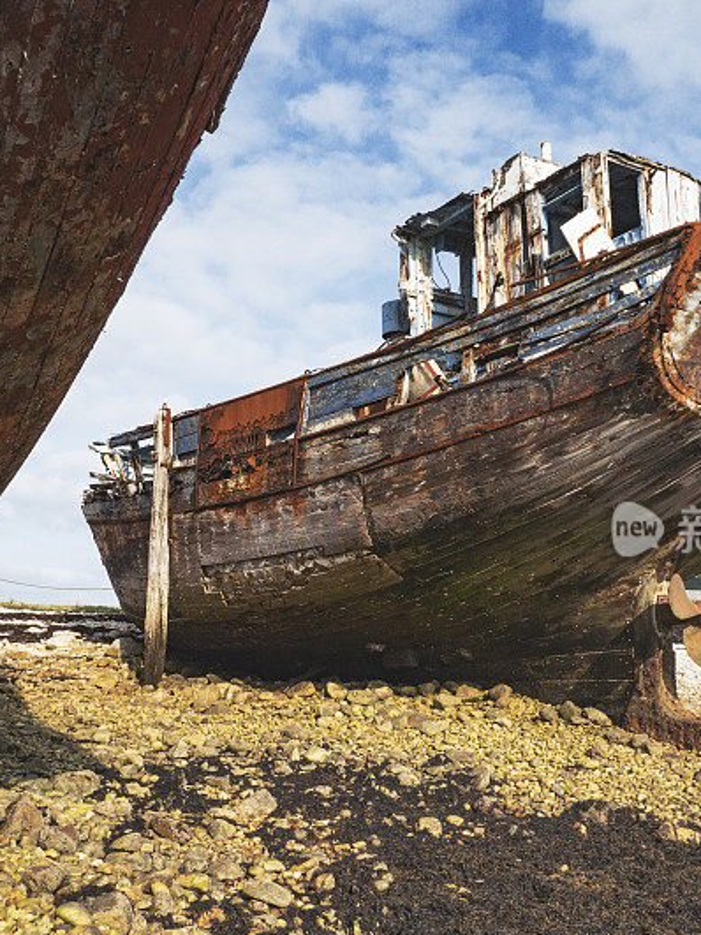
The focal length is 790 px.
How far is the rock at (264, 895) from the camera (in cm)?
407.0
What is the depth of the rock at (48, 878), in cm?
356.2
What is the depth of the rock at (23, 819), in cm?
413.7
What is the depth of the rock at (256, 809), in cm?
535.5
